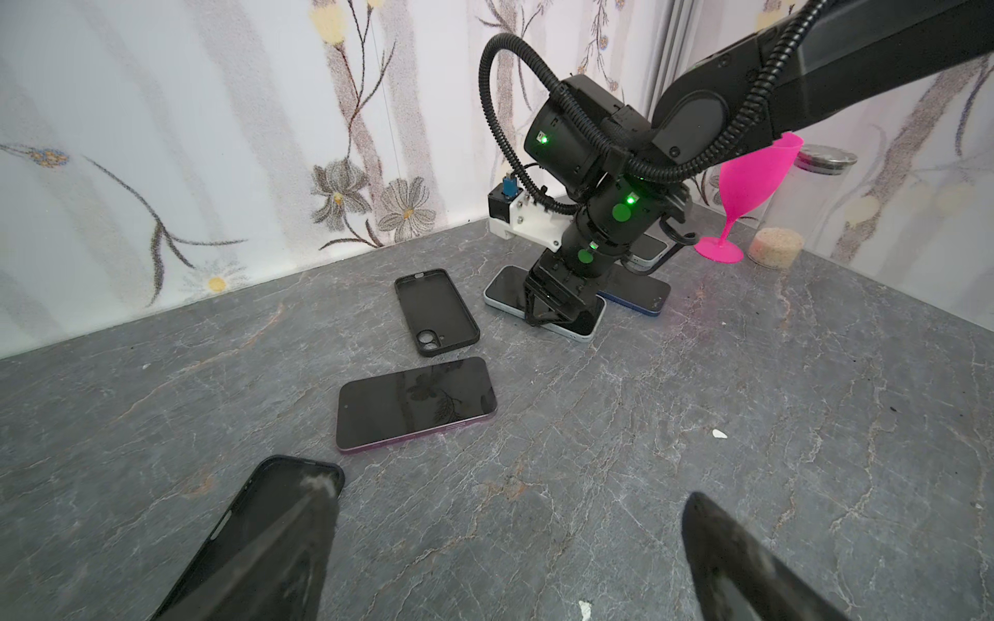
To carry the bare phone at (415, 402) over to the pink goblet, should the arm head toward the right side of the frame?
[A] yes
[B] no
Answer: A
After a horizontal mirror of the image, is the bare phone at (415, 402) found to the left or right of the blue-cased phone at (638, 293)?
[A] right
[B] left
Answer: A
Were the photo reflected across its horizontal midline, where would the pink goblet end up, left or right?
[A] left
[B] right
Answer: B
